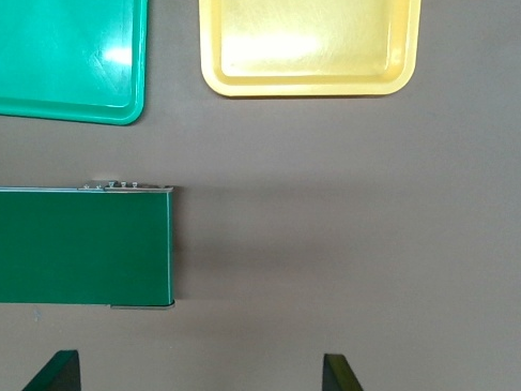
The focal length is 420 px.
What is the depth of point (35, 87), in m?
0.539
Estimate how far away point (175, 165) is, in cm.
56.4
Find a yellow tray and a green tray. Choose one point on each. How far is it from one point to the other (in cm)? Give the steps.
Yellow tray: at (295, 24), depth ≈ 52.1 cm
Green tray: at (43, 31), depth ≈ 52.3 cm
Gap across the image ≈ 32.1 cm
Depth gap = 52.3 - 52.1 = 0.2 cm
Straight-line distance = √(gap across the image² + depth gap²) = √(32.1² + 0.2²) = 32.1 cm
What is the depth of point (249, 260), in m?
0.596
